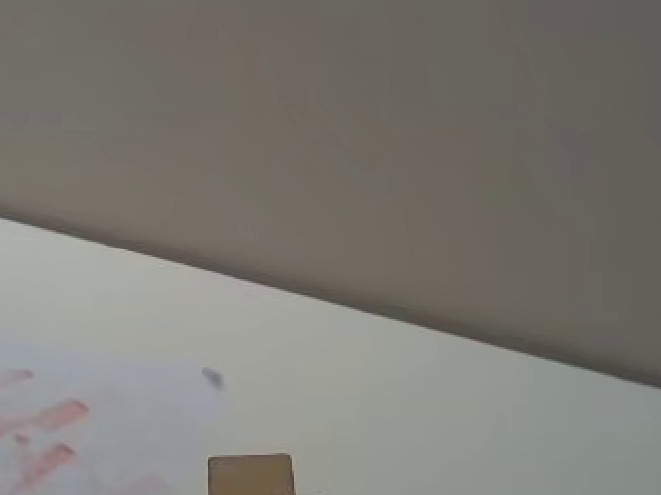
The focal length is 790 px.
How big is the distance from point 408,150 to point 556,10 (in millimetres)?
82

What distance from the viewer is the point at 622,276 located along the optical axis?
371 mm

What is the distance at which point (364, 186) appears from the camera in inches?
14.99

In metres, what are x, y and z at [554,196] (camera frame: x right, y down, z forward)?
(0.096, -0.021, 0.360)

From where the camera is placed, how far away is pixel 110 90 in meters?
0.390

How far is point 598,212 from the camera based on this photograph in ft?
1.176

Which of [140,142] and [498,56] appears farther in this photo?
[140,142]

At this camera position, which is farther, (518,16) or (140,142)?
(140,142)

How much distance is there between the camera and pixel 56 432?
1.030 ft

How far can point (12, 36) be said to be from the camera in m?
0.389

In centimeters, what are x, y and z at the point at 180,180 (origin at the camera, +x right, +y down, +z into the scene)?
(-7.8, -3.4, 40.7)

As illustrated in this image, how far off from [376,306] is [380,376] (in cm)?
5.4

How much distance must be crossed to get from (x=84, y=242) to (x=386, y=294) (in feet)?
0.547

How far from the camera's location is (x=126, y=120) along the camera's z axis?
39.7 cm

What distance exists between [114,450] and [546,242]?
21.3 centimetres

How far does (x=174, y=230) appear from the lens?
1.392ft

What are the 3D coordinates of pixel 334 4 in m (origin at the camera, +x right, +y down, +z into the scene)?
(0.001, -0.100, 0.342)

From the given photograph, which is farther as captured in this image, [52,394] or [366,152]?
[366,152]

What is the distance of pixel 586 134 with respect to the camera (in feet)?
1.127

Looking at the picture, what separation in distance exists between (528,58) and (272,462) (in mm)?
228

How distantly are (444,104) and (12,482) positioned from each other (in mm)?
238
